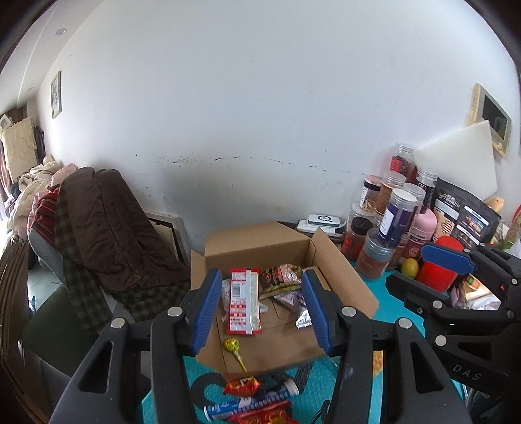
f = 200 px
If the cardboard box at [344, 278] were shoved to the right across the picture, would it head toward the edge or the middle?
The edge

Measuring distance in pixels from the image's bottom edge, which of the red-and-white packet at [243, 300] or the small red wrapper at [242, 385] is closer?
The small red wrapper

